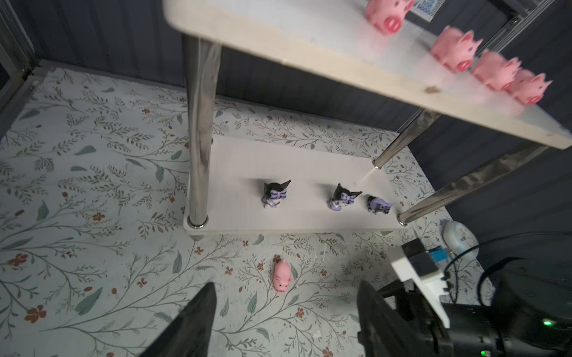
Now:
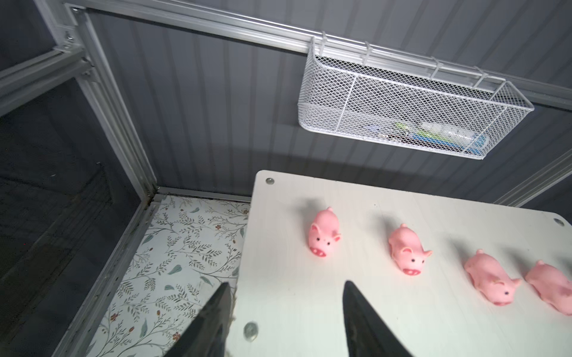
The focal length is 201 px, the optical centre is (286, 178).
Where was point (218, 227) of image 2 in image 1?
[146, 111]
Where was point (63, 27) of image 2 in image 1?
out of view
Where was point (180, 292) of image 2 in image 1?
[97, 174]
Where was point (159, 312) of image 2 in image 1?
[66, 194]
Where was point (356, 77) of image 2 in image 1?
out of view
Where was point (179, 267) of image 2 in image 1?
[91, 148]
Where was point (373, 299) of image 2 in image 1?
[356, 34]
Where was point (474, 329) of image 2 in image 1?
[443, 78]
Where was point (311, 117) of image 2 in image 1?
out of view
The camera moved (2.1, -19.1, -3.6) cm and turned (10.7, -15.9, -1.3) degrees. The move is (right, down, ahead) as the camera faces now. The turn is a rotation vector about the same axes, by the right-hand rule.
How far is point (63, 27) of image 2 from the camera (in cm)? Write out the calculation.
In image 1: out of view, so can't triangulate
Estimated depth ≈ 34.7 cm
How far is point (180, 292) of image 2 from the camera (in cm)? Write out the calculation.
In image 1: (97, 174)
Lens distortion: small, but non-square pixels can throw off triangulation
Estimated depth ≈ 47.2 cm
